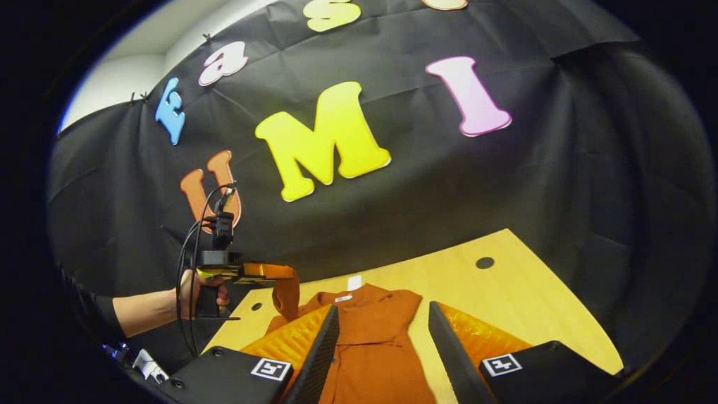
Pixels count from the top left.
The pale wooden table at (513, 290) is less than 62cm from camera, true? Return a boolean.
true
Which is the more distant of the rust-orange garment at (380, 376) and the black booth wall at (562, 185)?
the black booth wall
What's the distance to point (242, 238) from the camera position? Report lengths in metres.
~0.766m
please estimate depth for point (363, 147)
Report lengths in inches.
~24.9in
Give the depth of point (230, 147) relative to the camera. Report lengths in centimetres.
~68.4cm
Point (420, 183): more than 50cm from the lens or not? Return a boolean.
true
